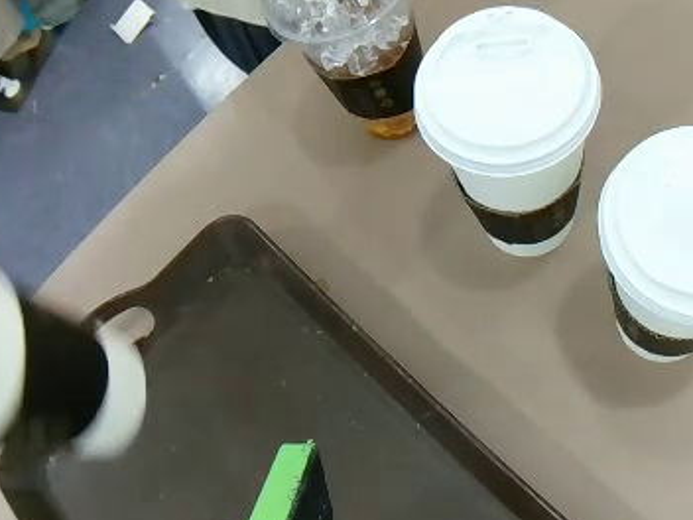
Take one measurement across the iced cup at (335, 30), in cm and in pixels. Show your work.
True size ≈ 7.9 cm
Opposite edges: (281, 37), (412, 21)
Size in pixels = √((412 − 281)² + (37 − 21)²) = 132 px
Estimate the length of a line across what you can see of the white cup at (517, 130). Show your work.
True size ≈ 8.0 cm
Opposite edges: (416, 106), (581, 145)
Size in pixels = √((581 − 416)² + (145 − 106)²) = 170 px
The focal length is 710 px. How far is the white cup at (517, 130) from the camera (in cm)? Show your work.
Distance from the camera = focal length × true size ÷ size in pixels = 710 × 8.0 ÷ 170 = 33.4 cm
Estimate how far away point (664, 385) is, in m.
0.417
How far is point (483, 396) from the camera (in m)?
0.439
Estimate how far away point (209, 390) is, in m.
0.478
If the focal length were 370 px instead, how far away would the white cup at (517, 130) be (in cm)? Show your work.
Distance from the camera = focal length × true size ÷ size in pixels = 370 × 8.0 ÷ 170 = 17.4 cm
